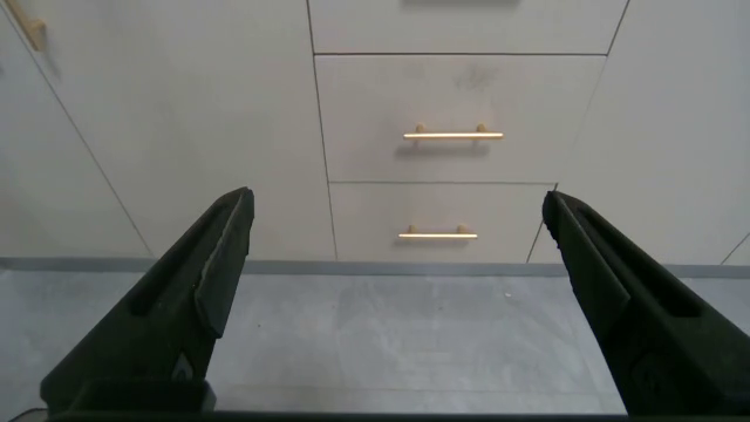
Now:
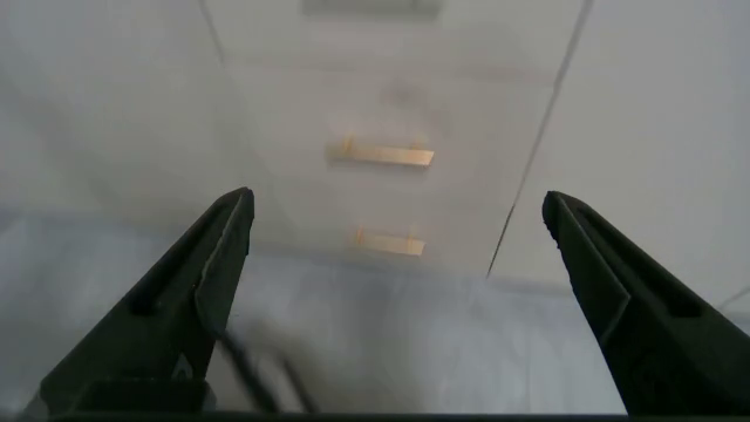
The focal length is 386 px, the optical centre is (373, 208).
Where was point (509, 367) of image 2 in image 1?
[569, 338]
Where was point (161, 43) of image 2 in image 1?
[261, 46]
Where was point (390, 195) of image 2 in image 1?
[449, 183]
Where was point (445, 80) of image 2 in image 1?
[517, 61]
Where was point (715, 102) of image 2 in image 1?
[719, 62]
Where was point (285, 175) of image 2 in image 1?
[349, 175]
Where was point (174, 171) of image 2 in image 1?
[229, 187]
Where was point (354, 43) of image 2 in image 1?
[445, 33]
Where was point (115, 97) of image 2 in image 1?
[192, 108]
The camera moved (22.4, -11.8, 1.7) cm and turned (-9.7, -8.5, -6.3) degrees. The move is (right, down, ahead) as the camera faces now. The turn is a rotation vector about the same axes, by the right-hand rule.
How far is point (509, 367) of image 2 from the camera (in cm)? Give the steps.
Same point in image 1: (569, 338)
Lens distortion: small
With the camera's turn undone = (569, 338) rotated by (9.7, 8.5, 6.3) degrees = (622, 301)
Shift in x = 622 - 509 = 113 px
Pixels from centre = 622 - 373 = 249 px
Depth = (focal length · move right - pixels from centre · move ahead) / shift = (386 · 22.4 - 249 · 1.7) / 113 = (8646.4 - 423.3) / 113 = 8223.1 / 113 = 72.8 cm
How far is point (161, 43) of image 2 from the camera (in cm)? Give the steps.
Same point in image 1: (261, 46)
Lens distortion: small
With the camera's turn undone = (261, 46) rotated by (9.7, 8.5, 6.3) degrees = (337, -41)
Shift in x = 337 - 161 = 176 px
Pixels from centre = 337 - 373 = -36 px
Depth = (focal length · move right - pixels from centre · move ahead) / shift = (386 · 22.4 - (-36) · 1.7) / 176 = (8646.4 - (-61.2)) / 176 = 8707.6 / 176 = 49.5 cm
